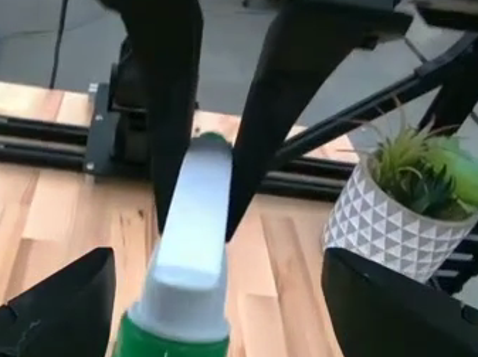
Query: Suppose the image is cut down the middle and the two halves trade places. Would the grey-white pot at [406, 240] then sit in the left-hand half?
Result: Yes
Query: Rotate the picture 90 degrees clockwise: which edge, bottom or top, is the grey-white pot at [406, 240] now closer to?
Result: Bottom
